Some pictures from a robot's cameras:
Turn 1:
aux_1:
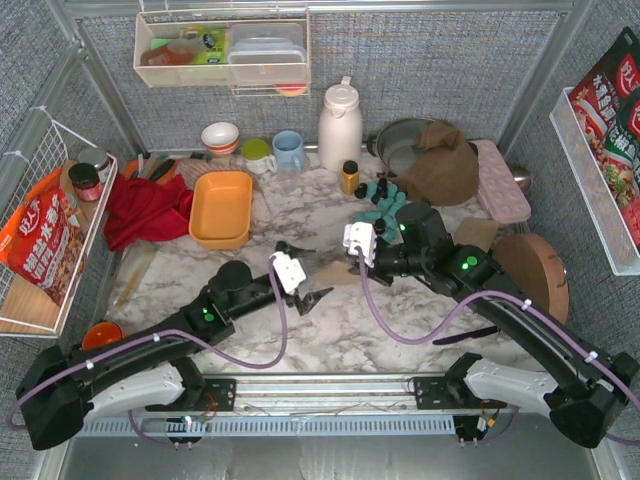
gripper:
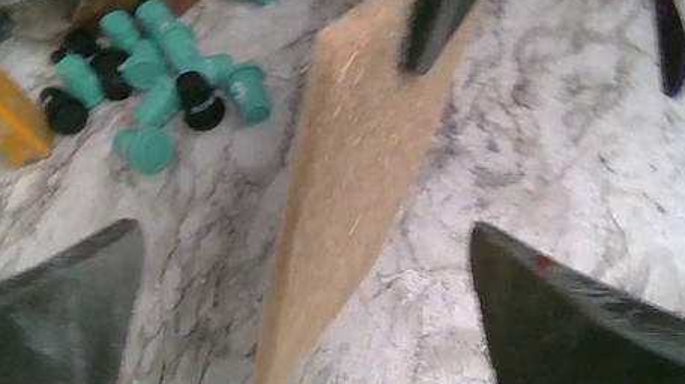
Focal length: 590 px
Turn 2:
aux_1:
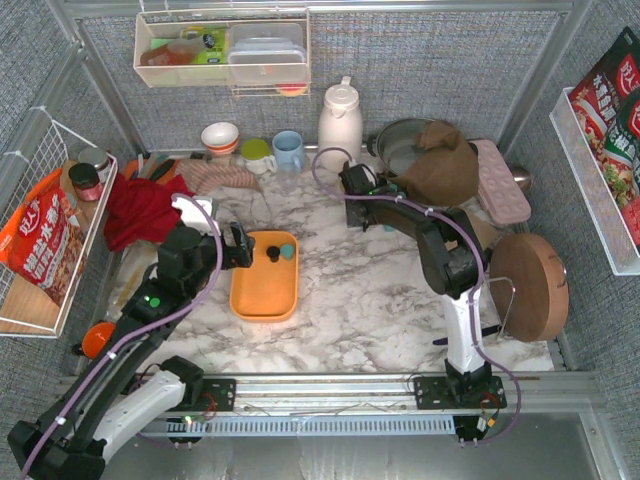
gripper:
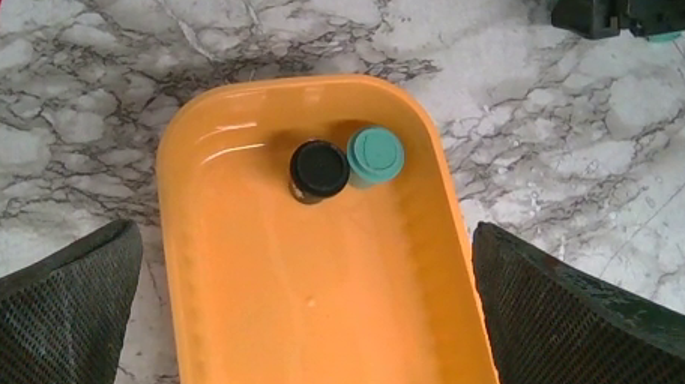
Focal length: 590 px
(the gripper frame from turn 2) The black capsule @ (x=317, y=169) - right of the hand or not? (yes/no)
Yes.
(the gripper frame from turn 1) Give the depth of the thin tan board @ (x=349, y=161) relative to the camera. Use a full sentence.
From where the picture was taken, the thin tan board @ (x=349, y=161) is about 16.2 cm away.
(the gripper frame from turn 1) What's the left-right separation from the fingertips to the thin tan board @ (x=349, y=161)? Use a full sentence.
The sideways correction needed to align the end effector with the thin tan board @ (x=349, y=161) is 1.7 cm to the right.
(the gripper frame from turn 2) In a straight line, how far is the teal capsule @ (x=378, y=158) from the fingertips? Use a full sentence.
The distance from the fingertips to the teal capsule @ (x=378, y=158) is 21.4 cm.
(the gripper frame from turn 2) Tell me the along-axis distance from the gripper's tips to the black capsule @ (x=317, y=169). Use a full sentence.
Along the tool axis, the black capsule @ (x=317, y=169) sits beyond the tool tip by 13.8 cm.
